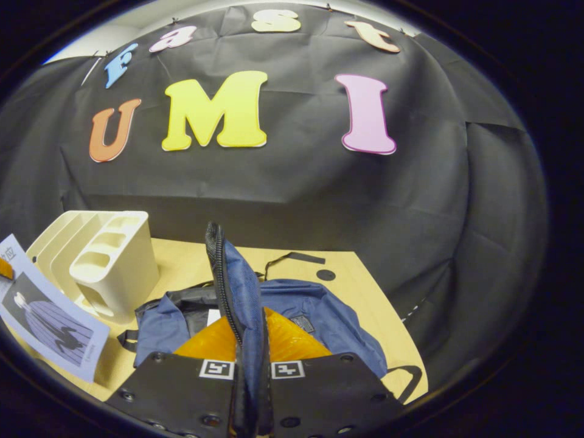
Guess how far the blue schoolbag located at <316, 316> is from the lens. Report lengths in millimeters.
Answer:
That's 302 mm.
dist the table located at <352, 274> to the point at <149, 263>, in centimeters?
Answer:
It comes to 53.2 cm.
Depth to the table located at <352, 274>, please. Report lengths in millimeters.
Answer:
Roughly 536 mm.
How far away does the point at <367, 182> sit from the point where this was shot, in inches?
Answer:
Maybe 21.4 in.
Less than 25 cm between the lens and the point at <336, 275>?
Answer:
no
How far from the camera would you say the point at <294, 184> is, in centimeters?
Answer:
Approximately 54.8 cm.
